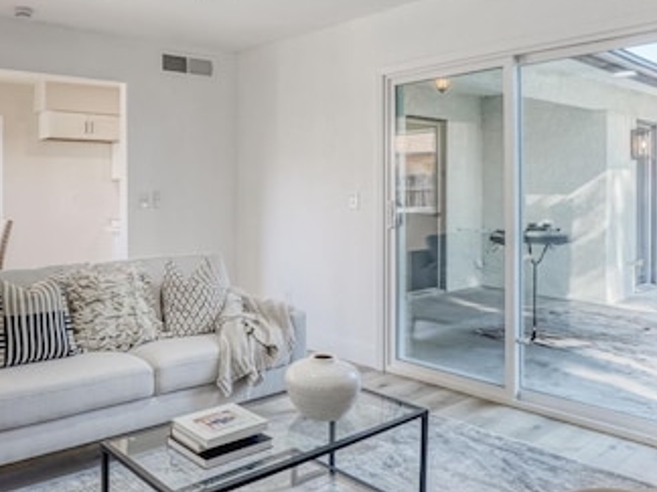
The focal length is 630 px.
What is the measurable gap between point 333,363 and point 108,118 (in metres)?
5.20

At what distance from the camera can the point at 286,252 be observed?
5.29m

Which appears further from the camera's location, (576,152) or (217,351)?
(576,152)

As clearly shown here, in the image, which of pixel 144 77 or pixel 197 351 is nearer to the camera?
pixel 197 351

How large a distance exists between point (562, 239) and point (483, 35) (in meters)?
1.33

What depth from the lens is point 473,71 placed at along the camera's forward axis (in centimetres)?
412

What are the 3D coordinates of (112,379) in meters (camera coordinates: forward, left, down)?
(2.77, 0.98, 0.60)

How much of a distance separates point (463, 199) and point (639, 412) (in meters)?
1.55

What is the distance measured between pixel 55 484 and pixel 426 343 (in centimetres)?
272

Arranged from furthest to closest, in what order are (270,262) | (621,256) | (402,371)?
(270,262)
(402,371)
(621,256)

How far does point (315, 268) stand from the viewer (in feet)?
16.7

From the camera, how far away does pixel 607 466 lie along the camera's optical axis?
3210 millimetres

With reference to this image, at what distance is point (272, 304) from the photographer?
368 centimetres

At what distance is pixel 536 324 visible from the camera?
404cm

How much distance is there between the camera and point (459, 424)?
3.65 metres

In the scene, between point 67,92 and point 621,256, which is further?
point 67,92

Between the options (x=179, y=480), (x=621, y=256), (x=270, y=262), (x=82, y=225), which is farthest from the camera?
(x=82, y=225)

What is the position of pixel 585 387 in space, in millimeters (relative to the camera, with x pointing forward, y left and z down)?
(3890, -1435, 799)

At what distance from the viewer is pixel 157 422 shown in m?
2.99

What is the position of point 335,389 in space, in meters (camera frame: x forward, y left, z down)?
(2.37, -0.01, 0.53)

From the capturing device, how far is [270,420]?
240 cm

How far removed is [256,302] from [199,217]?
77.5 inches

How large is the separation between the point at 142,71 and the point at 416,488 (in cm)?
381
